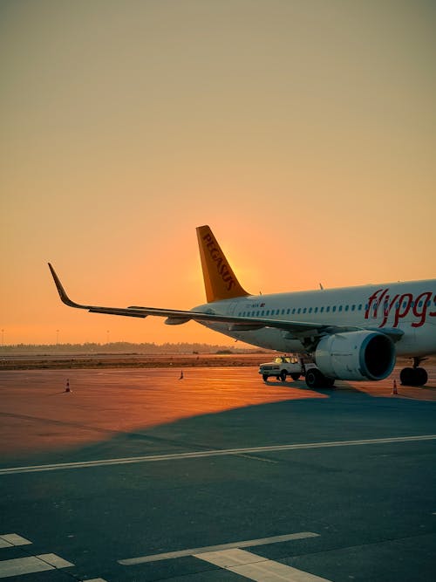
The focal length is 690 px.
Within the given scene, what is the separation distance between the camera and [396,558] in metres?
5.72

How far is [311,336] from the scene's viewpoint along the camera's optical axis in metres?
28.0

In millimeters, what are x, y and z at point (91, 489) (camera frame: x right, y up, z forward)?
(-1581, -2466, 8602)

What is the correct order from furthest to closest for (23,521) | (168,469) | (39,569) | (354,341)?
1. (354,341)
2. (168,469)
3. (23,521)
4. (39,569)

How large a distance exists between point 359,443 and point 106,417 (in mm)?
6769

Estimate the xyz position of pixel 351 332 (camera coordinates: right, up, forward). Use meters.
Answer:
(5.04, -1.54, 26.02)

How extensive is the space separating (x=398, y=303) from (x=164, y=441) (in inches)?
659

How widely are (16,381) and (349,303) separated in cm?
1582

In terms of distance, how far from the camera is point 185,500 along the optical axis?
7.96 metres

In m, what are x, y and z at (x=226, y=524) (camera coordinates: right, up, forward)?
(0.08, -2.32, 6.84)

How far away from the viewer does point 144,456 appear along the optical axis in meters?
11.1

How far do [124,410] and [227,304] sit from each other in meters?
20.9

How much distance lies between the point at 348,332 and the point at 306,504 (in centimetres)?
1919

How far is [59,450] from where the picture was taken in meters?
11.6

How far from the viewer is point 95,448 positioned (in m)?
11.8

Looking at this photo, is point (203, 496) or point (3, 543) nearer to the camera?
point (3, 543)

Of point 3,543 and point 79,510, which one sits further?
point 79,510

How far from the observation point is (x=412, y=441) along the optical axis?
1273 centimetres

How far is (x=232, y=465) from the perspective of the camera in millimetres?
10273

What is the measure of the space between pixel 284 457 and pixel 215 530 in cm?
447

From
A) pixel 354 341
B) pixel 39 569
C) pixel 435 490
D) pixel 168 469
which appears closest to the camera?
pixel 39 569

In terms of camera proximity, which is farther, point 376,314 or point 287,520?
point 376,314

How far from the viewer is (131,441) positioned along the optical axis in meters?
12.7
